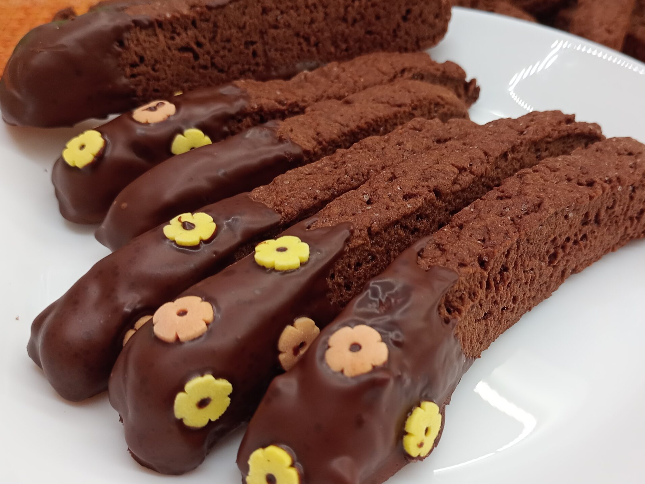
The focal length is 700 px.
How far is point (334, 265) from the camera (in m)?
0.142
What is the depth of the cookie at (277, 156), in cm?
18.0
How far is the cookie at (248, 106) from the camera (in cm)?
19.1
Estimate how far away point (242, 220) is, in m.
0.147
